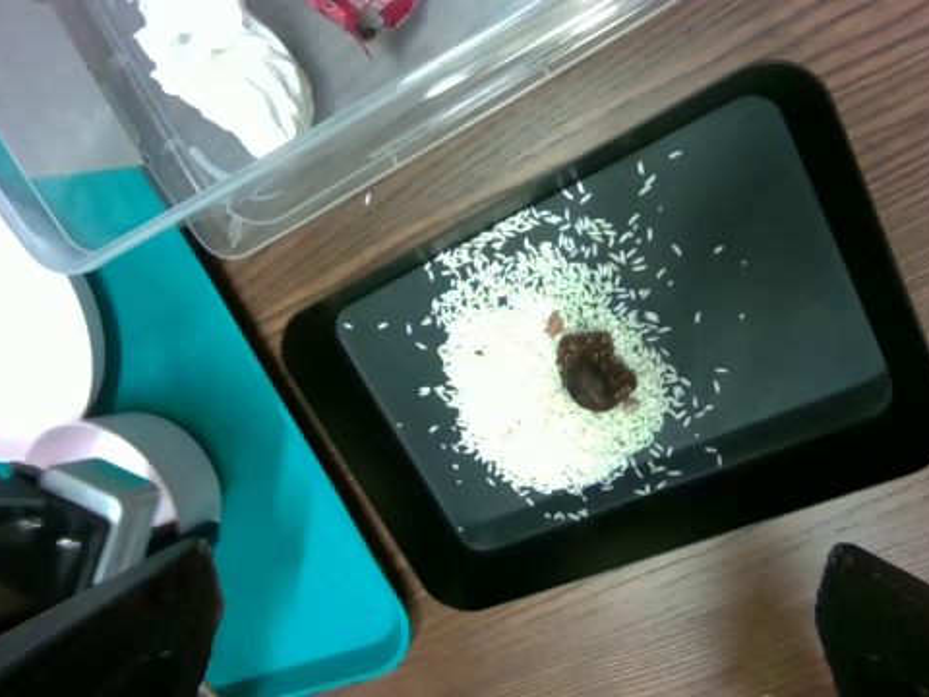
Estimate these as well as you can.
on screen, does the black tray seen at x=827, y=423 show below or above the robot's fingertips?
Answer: above
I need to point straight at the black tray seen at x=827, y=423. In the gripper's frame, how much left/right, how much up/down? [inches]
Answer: right: 6 inches, then down: 4 inches
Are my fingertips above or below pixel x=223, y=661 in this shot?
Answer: above
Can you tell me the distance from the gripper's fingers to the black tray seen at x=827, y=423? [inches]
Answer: 10 inches
